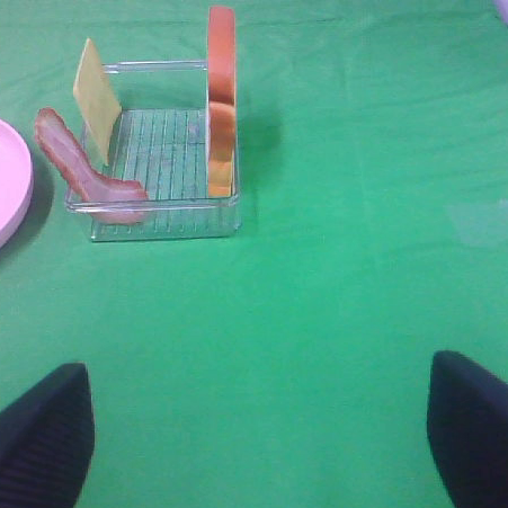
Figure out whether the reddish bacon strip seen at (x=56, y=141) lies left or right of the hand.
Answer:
Should be left.
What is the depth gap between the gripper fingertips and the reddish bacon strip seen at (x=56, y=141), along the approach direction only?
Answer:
About 32.0 cm along the axis.
